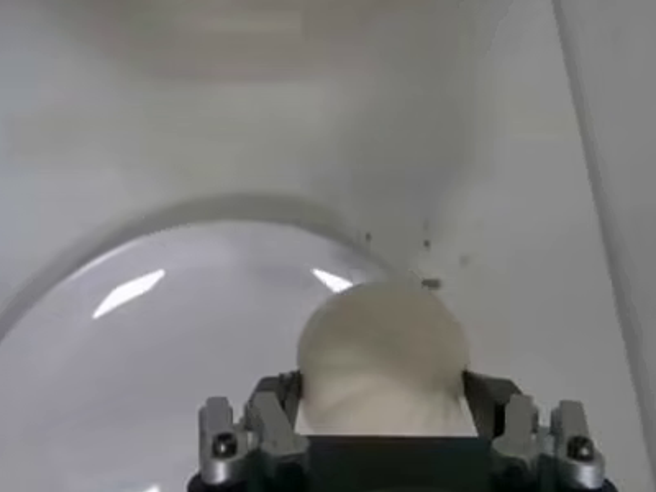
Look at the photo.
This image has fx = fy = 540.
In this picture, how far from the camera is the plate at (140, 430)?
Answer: 341 millimeters
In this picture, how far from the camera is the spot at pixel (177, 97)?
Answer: 389 millimeters
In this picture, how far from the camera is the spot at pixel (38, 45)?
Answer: 381 millimeters
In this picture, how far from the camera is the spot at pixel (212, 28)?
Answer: 402 millimeters
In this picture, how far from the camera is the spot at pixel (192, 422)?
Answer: 346 millimeters
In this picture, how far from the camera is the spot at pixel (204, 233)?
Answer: 350 millimeters
